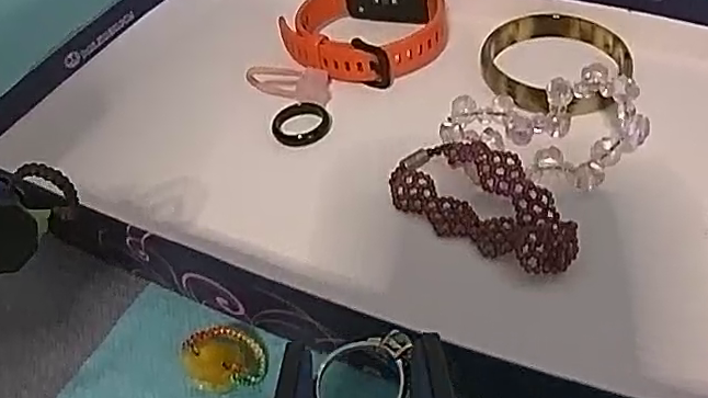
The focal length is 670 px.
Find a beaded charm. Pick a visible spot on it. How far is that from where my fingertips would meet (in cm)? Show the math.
Where the fingertips would meet: pixel (362, 380), depth ≈ 12.9 cm
Beaded charm: pixel (223, 356), depth ≈ 18.0 cm
Forward = object depth - fingertip depth = 18.0 - 12.9 = 5.1 cm
Right of the fingertips ≈ -3.8 cm
Down from the fingertips ≈ 0.8 cm
Total distance = √(forward² + right² + down²) = √(5.1² + (-3.8)² + 0.8²) = 6.4 cm
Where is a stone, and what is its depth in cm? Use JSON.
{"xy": [360, 389], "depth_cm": 17.6}
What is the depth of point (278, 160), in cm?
24.6
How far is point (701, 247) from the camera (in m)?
0.190
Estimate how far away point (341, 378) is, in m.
0.178
